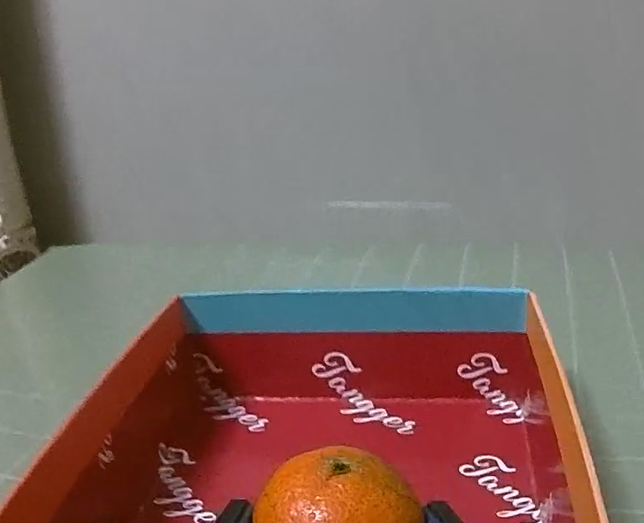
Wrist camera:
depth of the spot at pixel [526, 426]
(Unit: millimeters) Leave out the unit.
266
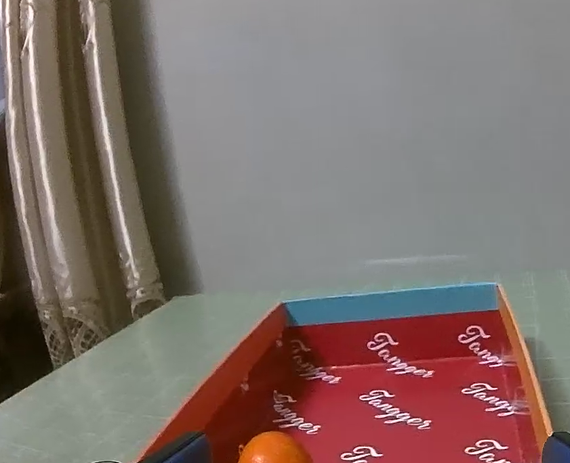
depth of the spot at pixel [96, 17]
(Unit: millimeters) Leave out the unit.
721
